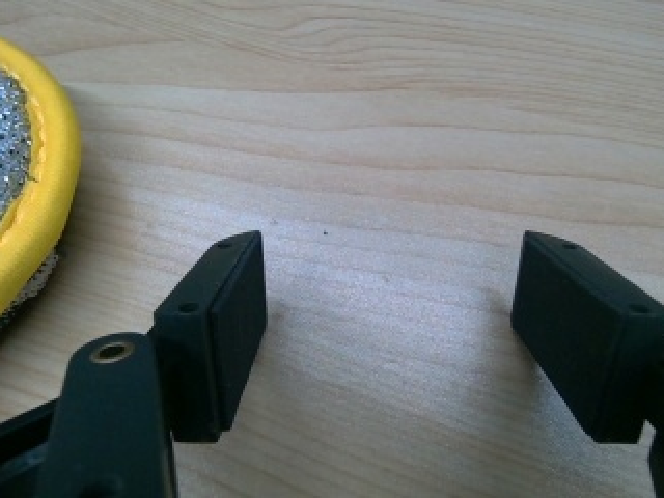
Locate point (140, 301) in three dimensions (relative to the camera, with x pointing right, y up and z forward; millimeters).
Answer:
(-47, -13, 112)

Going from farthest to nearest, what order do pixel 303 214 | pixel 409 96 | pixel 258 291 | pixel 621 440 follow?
pixel 409 96 → pixel 303 214 → pixel 258 291 → pixel 621 440

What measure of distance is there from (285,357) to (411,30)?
0.404 ft

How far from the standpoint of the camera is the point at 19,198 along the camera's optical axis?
0.100m

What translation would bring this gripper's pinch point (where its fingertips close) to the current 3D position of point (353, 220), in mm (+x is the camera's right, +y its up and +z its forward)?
(-8, 14, 9)

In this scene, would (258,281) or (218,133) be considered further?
(218,133)

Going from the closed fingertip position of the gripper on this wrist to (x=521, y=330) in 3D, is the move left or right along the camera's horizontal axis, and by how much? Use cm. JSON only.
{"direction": "right", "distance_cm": 2.9}

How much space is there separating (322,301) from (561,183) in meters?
0.076

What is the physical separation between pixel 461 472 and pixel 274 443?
0.127 feet

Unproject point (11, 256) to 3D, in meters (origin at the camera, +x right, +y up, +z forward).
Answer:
(-0.064, -0.001, 0.094)

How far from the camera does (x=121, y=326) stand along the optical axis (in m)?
0.109

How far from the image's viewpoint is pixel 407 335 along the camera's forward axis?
0.345 ft

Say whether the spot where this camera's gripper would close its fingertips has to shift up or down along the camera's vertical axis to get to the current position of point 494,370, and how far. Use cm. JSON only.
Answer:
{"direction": "down", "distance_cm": 2.1}

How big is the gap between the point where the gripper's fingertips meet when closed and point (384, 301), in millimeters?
7

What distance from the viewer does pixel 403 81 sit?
0.146m

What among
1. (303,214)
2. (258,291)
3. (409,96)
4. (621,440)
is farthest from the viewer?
(409,96)

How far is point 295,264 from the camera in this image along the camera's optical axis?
115 mm

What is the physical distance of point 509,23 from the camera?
0.160 m

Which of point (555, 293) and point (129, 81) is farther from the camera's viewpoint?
point (129, 81)

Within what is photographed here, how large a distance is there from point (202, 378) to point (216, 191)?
0.232 feet

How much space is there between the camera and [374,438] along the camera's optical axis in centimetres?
9.4

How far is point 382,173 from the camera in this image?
5.06 inches

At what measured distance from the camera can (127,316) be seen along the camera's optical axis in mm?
110

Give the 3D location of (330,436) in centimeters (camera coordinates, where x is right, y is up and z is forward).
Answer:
(0.0, -3.9, 9.5)

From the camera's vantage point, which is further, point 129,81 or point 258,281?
point 129,81

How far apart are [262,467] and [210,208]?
6.7cm

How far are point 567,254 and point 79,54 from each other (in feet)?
0.542
